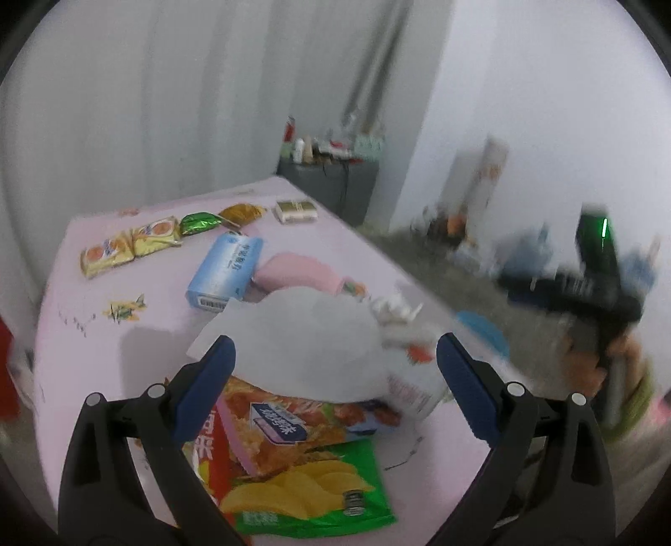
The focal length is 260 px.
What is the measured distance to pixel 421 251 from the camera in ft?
4.885

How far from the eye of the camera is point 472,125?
55.49 inches

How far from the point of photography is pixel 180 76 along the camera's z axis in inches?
22.69

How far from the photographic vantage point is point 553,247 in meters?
1.244

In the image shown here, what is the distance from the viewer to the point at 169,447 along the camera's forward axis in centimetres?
4.3

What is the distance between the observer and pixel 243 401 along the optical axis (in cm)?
15.7

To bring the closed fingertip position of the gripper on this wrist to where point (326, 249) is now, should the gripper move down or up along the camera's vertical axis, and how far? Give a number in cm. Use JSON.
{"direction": "up", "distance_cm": 6.8}

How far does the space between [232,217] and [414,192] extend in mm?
1355

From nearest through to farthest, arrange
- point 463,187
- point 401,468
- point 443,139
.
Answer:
point 401,468
point 443,139
point 463,187

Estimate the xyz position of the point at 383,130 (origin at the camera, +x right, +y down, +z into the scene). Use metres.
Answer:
(0.263, -0.788, 1.306)

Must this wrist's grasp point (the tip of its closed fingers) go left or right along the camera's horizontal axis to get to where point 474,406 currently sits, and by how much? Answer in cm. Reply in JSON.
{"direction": "right", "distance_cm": 4.8}

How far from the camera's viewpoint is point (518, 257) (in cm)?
132.7

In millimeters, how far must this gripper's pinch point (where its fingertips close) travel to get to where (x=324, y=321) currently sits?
104

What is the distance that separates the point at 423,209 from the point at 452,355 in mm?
1787

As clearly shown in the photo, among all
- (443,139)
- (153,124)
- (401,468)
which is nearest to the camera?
(401,468)

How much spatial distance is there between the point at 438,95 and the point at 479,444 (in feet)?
4.940

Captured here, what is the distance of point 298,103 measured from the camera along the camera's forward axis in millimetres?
1048

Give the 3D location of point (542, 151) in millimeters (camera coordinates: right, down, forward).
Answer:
(1286, -735, 1112)

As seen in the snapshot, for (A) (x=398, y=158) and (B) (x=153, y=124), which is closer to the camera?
(B) (x=153, y=124)

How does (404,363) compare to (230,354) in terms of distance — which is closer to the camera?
(230,354)

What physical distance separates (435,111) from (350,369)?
146.6 cm

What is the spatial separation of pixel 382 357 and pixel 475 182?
1.581m

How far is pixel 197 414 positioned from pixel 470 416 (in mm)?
95

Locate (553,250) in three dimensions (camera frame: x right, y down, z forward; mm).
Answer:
(1419, -118, 1248)

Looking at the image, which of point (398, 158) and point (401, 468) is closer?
point (401, 468)

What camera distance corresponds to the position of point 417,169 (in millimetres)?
1401

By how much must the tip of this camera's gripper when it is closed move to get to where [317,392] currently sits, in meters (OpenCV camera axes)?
(-0.016, 0.064, 0.060)
